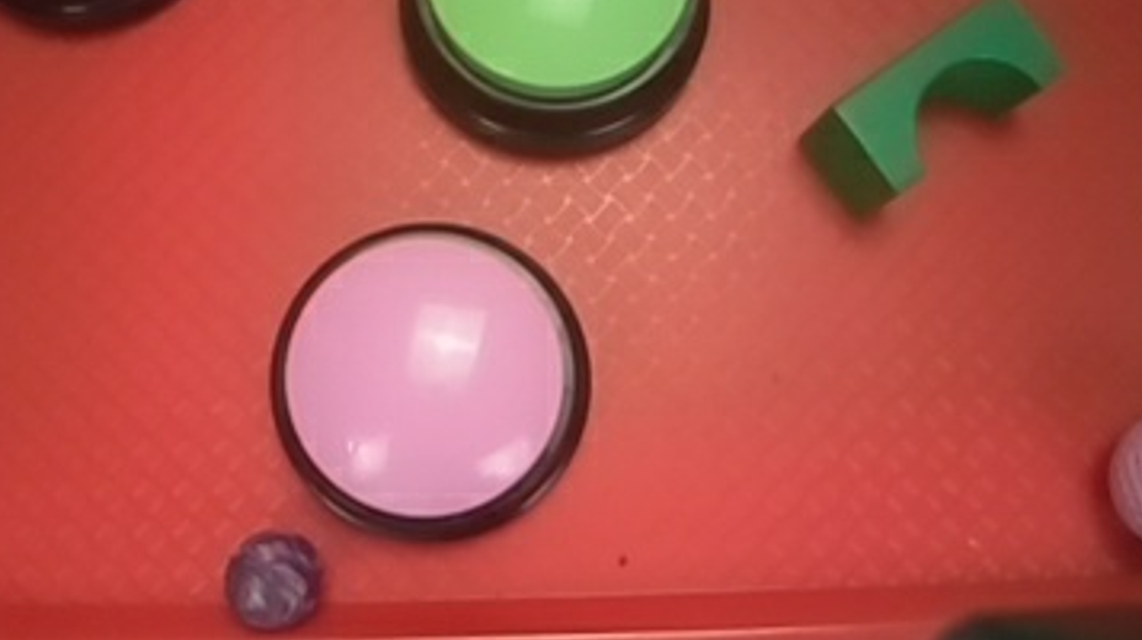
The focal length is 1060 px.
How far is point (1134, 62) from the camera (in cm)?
31.3
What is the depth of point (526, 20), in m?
0.274
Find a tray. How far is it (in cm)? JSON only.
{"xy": [59, 388], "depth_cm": 30.1}
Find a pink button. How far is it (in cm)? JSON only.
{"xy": [423, 376], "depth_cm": 26.7}
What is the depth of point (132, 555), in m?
0.297
